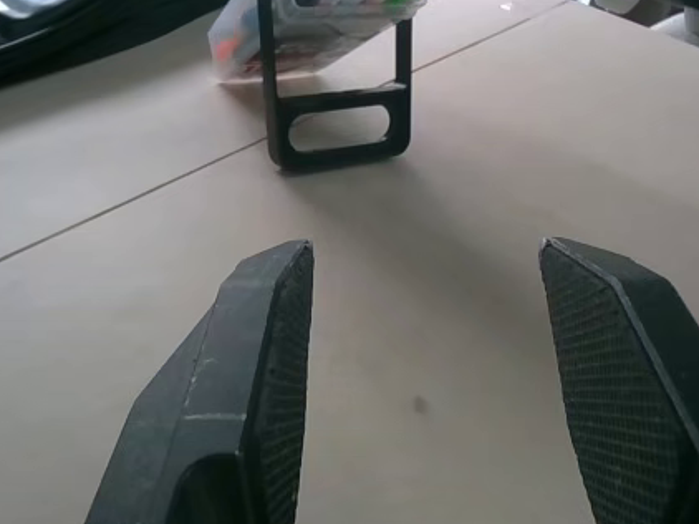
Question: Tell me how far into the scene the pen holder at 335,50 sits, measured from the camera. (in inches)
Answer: Maybe 13.2 in.

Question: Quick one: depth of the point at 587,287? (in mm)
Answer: Maybe 83 mm.

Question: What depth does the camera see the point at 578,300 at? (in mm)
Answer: It's 87 mm away.

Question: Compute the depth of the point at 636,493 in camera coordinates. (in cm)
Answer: 6.9 cm.

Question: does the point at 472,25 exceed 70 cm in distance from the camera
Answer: No

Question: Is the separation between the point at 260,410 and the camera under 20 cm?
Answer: Yes

